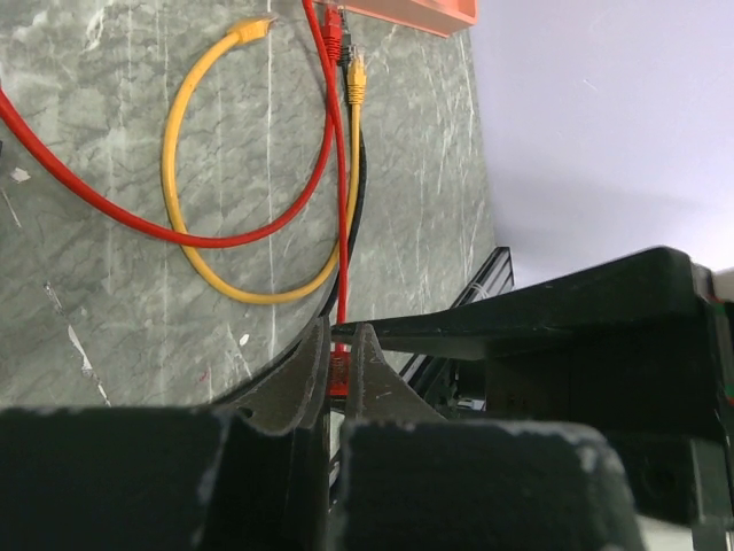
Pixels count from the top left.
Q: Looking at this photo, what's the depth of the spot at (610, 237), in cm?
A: About 67.3 centimetres.
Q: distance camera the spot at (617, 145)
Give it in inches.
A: About 24.2 inches.
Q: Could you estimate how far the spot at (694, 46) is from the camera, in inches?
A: About 21.0 inches.
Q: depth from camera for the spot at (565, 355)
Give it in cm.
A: About 15.9 centimetres.
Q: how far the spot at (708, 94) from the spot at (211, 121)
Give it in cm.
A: About 60.0 centimetres.
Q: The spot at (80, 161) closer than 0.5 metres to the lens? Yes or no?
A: Yes.
